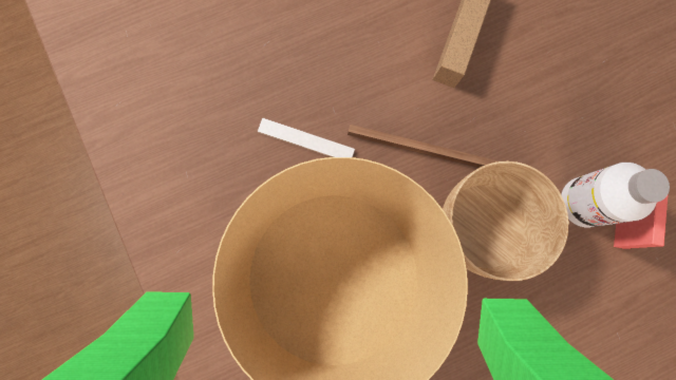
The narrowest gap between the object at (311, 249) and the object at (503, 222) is 1.7 centimeters.
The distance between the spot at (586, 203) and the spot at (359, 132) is 24.1 centimeters.
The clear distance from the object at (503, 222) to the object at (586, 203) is 3.5 centimeters.
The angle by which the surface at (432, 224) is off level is 88 degrees.
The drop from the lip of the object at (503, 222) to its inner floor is 7.5 centimeters.
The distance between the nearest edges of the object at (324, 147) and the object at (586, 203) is 23.4 centimeters.
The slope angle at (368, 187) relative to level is 84 degrees.
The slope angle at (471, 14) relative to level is 0 degrees.
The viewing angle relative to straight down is 9 degrees.
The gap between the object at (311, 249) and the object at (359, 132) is 6.4 centimeters.
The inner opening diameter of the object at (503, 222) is 10.9 centimeters.
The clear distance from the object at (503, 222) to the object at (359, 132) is 1.3 centimeters.
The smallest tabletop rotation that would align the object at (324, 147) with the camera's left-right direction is 18 degrees.
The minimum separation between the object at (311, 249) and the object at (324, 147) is 3.7 centimeters.
